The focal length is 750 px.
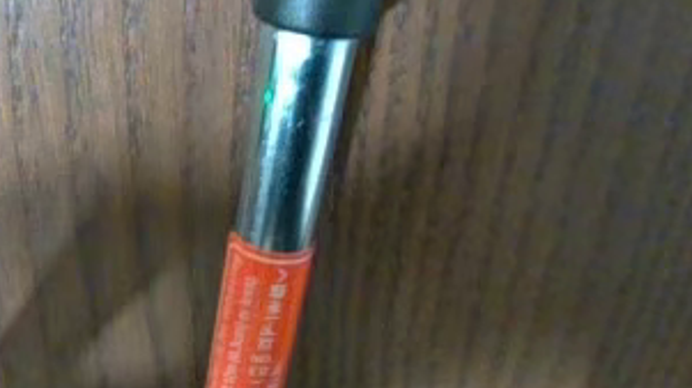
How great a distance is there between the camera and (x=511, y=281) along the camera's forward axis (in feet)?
0.346

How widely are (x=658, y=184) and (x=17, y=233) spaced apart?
3.20 inches

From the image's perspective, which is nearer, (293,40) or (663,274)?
(293,40)

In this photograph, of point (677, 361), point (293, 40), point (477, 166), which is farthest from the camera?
point (677, 361)

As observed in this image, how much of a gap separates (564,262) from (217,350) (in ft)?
0.158

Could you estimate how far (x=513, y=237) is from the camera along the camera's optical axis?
0.335ft

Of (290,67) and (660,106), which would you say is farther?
(660,106)

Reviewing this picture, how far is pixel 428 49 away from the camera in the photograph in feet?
0.285

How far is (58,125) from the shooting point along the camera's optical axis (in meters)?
0.083

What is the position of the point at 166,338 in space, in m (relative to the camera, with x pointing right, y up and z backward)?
(-0.025, -0.020, -0.100)

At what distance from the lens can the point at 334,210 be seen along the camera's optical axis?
95 mm

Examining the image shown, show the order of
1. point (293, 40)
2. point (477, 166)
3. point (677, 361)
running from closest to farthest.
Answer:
point (293, 40) → point (477, 166) → point (677, 361)

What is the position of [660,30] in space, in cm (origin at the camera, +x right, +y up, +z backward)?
(3.5, 1.8, -9.1)

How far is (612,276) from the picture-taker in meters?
0.108

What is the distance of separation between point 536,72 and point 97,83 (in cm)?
5.0

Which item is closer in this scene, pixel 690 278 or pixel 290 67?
pixel 290 67

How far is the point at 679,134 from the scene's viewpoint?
0.098m

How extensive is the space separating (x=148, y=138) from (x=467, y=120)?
1.49 inches

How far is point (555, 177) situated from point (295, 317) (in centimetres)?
3.7

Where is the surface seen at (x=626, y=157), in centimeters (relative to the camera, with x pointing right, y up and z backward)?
(3.4, 0.4, -9.9)

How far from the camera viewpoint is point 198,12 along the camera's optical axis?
3.14 inches

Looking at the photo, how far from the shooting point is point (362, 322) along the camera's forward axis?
105 mm

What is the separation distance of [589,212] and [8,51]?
2.91 inches
